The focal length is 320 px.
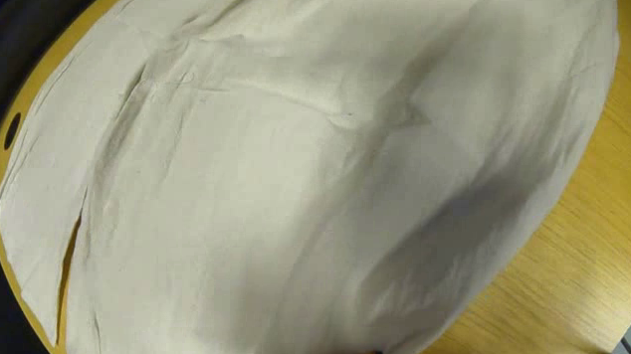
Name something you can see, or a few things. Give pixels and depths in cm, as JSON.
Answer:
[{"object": "trousers", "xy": [310, 144], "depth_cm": 15.5}, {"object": "table", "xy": [598, 234], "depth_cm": 10.9}]

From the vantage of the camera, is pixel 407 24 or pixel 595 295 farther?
pixel 407 24

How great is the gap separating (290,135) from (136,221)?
11.2 cm

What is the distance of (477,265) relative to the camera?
0.121 metres

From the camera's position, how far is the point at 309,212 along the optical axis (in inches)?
5.88

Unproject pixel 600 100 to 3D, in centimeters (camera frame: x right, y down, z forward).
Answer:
(14.7, -5.8, 11.8)

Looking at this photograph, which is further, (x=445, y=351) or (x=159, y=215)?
(x=159, y=215)

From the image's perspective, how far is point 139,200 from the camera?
0.176m

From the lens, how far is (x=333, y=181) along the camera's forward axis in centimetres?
14.9

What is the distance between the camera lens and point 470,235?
12.5 centimetres

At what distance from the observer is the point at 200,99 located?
176mm

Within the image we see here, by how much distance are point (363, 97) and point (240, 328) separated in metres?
0.149

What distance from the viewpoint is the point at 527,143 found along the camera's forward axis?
125 mm

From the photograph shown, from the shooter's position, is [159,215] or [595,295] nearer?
[595,295]

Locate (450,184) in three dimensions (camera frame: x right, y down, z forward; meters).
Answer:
(0.059, 0.003, 0.132)

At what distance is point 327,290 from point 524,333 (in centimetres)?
10.1

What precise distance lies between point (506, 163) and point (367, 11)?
12.7 centimetres

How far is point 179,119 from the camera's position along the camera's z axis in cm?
17.5
